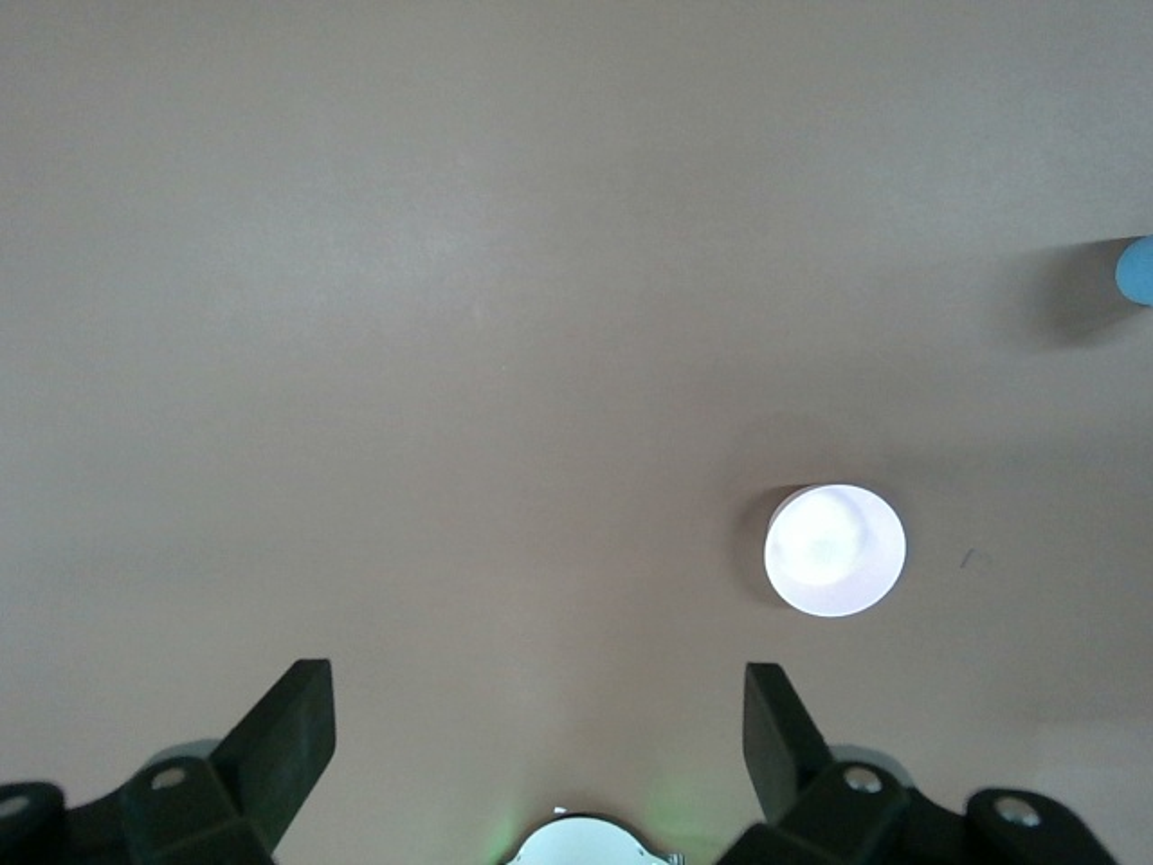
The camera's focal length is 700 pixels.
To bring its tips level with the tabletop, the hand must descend 0.47 metres.
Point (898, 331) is 0.00 metres above the tabletop.
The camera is 0.62 metres above the tabletop.
